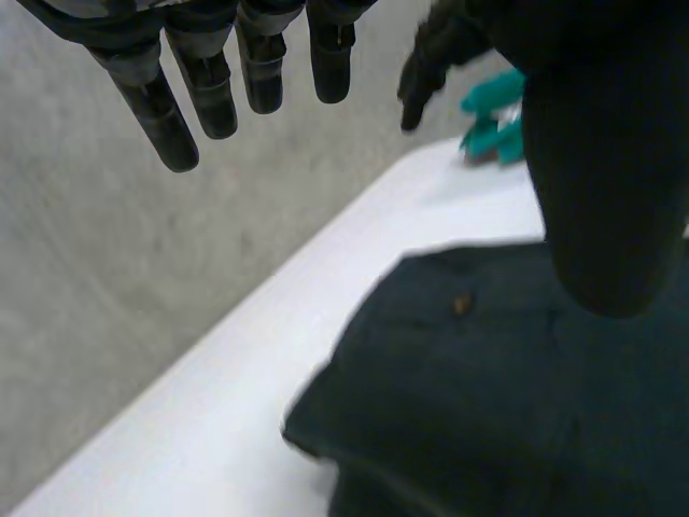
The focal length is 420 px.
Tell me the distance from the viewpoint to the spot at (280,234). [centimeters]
73.2
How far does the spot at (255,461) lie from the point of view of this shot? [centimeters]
36.1
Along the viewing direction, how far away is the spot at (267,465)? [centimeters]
34.9
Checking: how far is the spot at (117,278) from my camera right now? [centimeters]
57.0
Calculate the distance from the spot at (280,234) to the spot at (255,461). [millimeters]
433
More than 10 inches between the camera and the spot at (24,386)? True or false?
True
